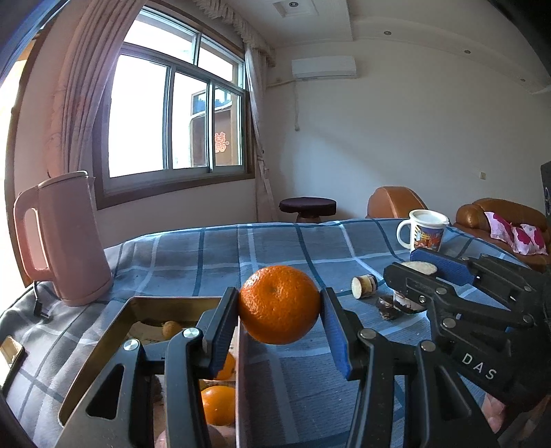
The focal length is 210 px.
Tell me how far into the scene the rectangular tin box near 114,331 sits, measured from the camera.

0.16m

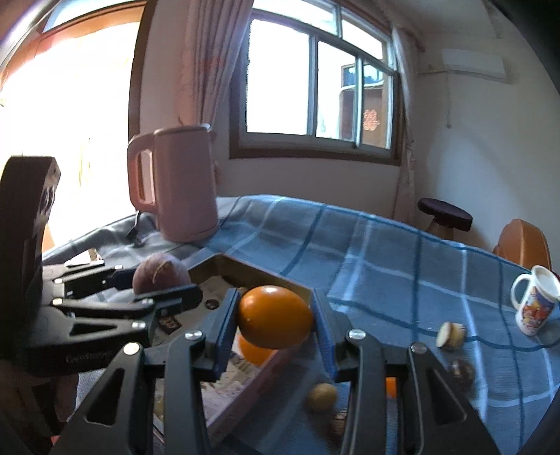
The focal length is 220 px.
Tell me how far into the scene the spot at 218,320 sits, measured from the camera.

0.09m

